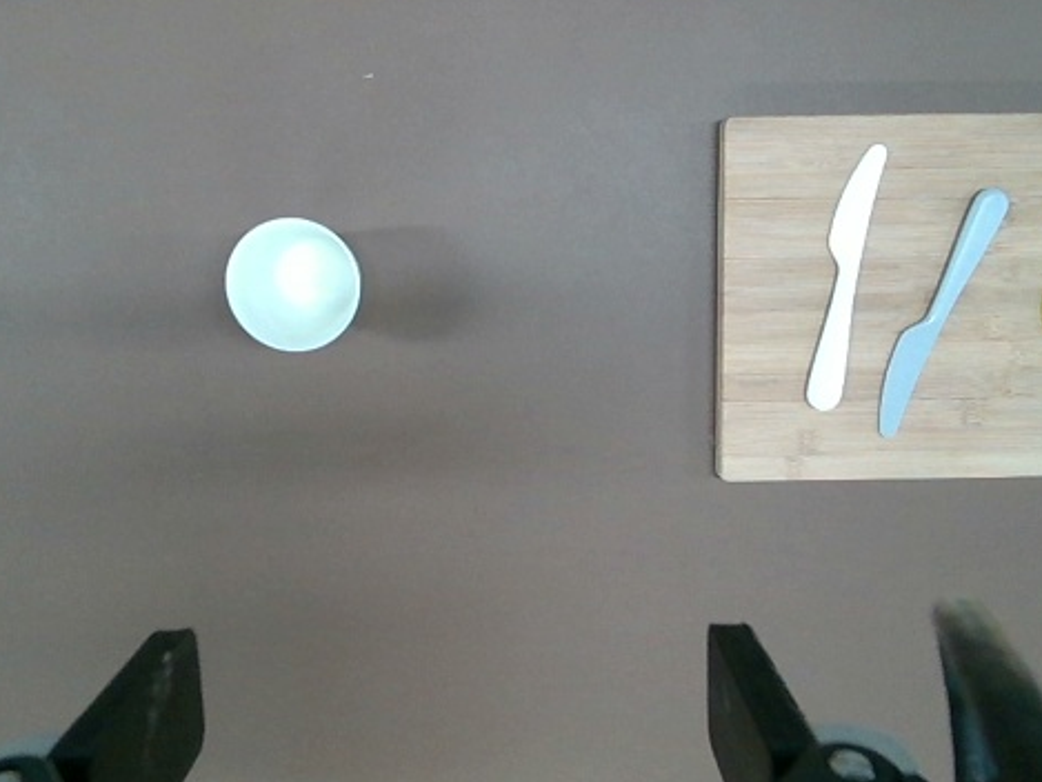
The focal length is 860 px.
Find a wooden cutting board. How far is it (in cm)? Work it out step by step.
Position in the image: (1009, 405)
Edge pixels: (966, 116), (966, 476)
Apparent size = 476 − 116 = 360 px
Real size ≈ 23.5 cm
Distance = focal length × real size ÷ apparent size = 860 × 23.5 ÷ 360 = 56.1 cm
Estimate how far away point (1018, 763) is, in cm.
9.8
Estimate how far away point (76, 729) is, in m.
0.116
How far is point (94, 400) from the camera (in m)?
0.578
